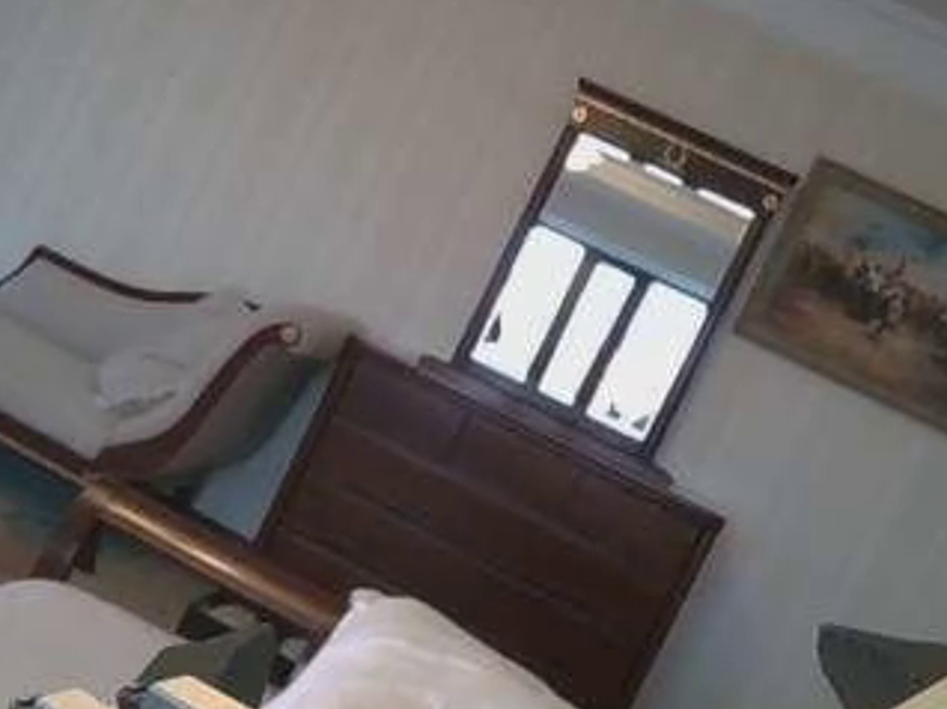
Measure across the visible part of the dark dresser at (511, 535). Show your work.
Real span ≈ 112.7 cm
Endpoints: (308, 438), (673, 613)
Span in the image = √((673 - 308)² + (613 - 438)²) = 405 px
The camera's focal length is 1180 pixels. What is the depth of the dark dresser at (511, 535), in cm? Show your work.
Depth = focal length × real span / span in the image = 1180 × 112.7 / 405 = 328.4 cm
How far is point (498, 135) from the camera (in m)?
3.751
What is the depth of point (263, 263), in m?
3.828
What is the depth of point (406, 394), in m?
3.303
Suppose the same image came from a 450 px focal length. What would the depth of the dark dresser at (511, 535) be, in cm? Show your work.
Depth = focal length × real span / span in the image = 450 × 112.7 / 405 = 125.2 cm
